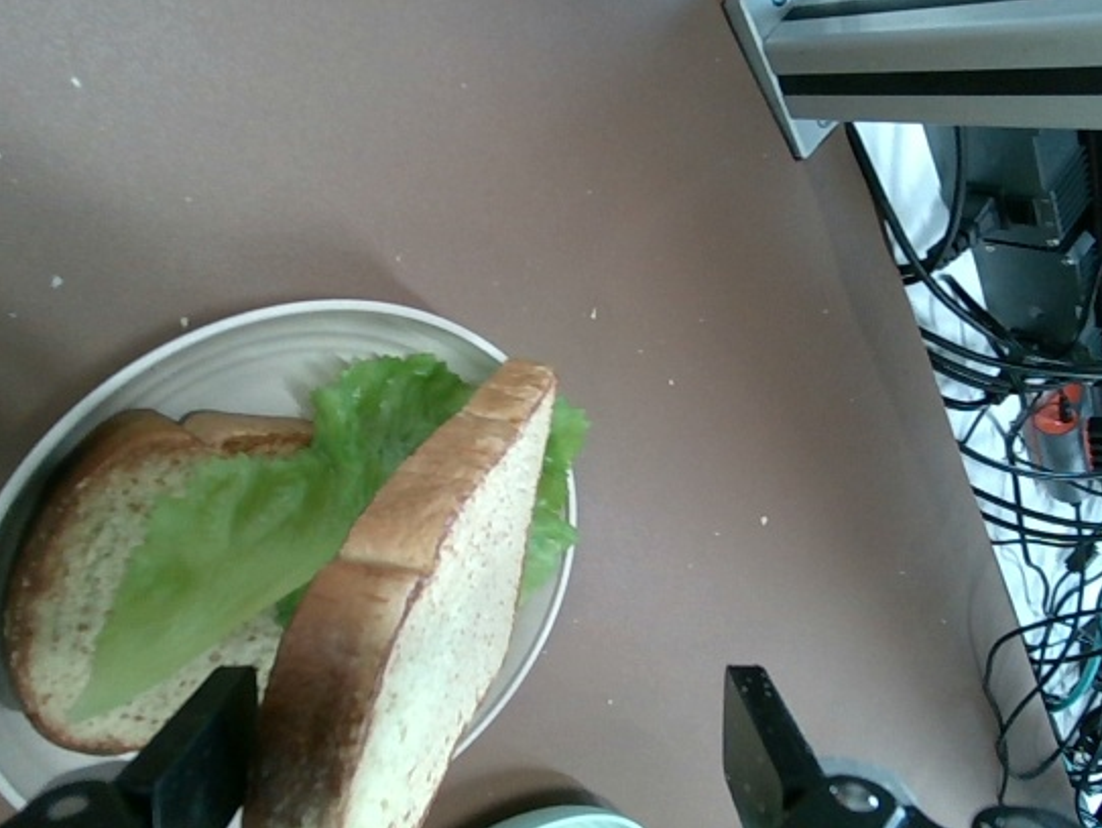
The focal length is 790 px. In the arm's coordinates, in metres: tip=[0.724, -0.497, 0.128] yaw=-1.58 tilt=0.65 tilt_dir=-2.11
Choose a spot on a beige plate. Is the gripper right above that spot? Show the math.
Beige plate: at (253, 357)
Going straight down, the gripper lands at: (458, 638)
Error right in the image: about -0.013 m
Error up in the image: about 0.041 m
Image right, in the arm's axes = (cos(yaw), sin(yaw)) = (cos(-1.58), sin(-1.58)) = (-0.009, -1.000)
Image up, in the arm's axes = (-sin(yaw), cos(yaw)) = (1.000, -0.009)
Move = error right * image right + error up * image up = -0.013 * (-0.009, -1.000) + 0.041 * (1.000, -0.009) = (0.041, 0.013) m
Goal = tip + move = (0.724, -0.497) + (0.041, 0.013) = (0.765, -0.484) m
Length of the move = sqrt(0.041^2 + 0.013^2) = 0.043 m
Lined up (within 0.02 m)? 0.043 >= 0.02, so no
